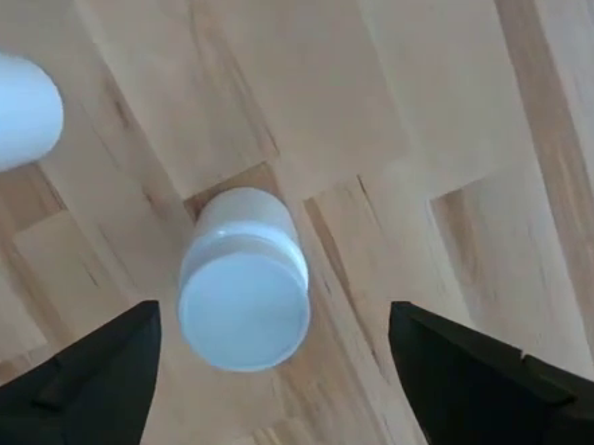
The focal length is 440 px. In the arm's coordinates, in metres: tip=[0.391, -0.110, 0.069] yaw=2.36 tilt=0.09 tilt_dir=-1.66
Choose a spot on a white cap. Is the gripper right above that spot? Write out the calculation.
White cap: pixel (243, 309)
Spot straight below the gripper: (279, 306)
Gap right in the picture ≈ -0.009 m
Gap up in the picture ≈ -0.001 m
Picture right, in the arm's axes = (cos(yaw), sin(yaw)) = (cos(2.36), sin(2.36)) = (-0.710, 0.704)
Picture up, in the arm's axes = (-sin(yaw), cos(yaw)) = (-0.704, -0.710)
Move = gap right × picture right + gap up × picture up = -0.009 × (-0.710, 0.704) + (-0.001) × (-0.704, -0.710) = (0.007, -0.006) m
Goal = tip + move = (0.391, -0.110) + (0.007, -0.006) = (0.398, -0.116) m
Distance to move = √(0.007² + (-0.006)²) = 0.009 m
Lined up (within 0.02 m)? 0.009 < 0.02, so yes
